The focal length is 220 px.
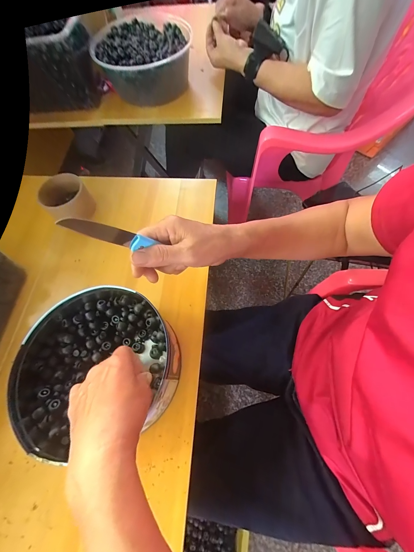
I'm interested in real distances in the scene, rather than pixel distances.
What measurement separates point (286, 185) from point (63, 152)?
838mm

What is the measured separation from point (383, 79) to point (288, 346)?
775 mm

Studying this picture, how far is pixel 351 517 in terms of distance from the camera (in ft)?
1.00

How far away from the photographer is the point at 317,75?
1.642ft

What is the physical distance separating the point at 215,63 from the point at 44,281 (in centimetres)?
67.5

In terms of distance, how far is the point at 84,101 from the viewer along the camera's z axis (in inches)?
22.53

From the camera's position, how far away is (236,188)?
0.83m

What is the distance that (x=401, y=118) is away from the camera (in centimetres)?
48.5

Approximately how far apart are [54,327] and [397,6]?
2.460 feet

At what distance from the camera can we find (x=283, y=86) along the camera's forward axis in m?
0.51

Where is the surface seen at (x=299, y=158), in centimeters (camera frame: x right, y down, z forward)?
(26.2, -32.8, 64.0)

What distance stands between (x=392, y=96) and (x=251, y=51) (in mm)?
381

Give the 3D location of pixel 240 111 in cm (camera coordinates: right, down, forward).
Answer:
(9.5, -45.9, 64.6)

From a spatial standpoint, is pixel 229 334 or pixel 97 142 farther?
pixel 97 142

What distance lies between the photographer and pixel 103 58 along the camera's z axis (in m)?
0.53

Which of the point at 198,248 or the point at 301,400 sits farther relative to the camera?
the point at 301,400

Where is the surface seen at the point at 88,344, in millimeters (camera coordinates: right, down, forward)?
(-166, 97, 310)

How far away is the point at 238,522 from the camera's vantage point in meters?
0.32

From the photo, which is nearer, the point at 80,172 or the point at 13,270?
the point at 13,270

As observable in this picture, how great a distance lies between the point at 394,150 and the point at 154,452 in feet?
5.08

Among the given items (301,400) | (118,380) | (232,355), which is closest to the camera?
(118,380)

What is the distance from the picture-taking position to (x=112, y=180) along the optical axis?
0.49 meters

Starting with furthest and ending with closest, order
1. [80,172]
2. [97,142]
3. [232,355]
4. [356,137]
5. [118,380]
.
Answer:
1. [80,172]
2. [97,142]
3. [356,137]
4. [232,355]
5. [118,380]
